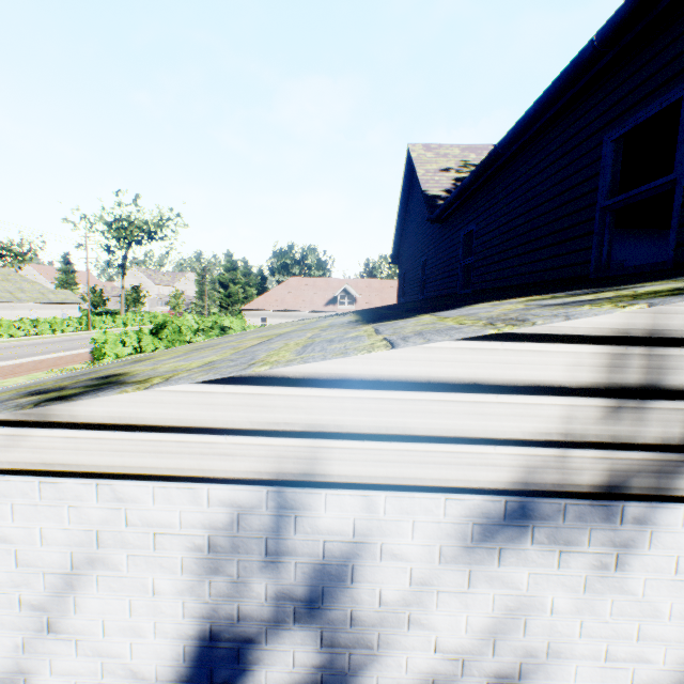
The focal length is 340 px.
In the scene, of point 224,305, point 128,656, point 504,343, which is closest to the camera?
point 504,343

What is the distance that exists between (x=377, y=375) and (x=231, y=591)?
34.1 inches

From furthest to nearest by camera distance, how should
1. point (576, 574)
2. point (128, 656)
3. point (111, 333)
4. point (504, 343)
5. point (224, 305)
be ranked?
point (224, 305)
point (111, 333)
point (128, 656)
point (576, 574)
point (504, 343)

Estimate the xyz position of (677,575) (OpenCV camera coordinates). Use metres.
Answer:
(1.06, 0.74, 1.08)

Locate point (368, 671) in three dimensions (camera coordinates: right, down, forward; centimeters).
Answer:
(9, 110, 115)

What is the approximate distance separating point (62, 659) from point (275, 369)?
1.26 metres

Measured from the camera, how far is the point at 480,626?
1.12m

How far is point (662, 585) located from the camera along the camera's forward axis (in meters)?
1.09

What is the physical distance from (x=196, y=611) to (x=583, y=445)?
1.36 m

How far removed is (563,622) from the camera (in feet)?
3.64

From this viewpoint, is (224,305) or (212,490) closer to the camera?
(212,490)

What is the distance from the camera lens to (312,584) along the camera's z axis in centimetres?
112

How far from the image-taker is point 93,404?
3.52ft

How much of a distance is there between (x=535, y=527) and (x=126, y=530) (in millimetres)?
1315

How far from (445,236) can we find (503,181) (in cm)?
397

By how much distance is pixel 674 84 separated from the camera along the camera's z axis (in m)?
3.03

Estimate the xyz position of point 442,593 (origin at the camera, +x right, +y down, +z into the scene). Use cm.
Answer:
(33, 82, 111)

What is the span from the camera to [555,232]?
15.6 ft

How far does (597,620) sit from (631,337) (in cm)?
92

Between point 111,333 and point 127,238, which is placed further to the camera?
point 127,238

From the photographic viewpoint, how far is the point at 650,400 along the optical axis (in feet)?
3.38

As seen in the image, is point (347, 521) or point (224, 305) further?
point (224, 305)

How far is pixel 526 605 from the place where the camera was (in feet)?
3.63
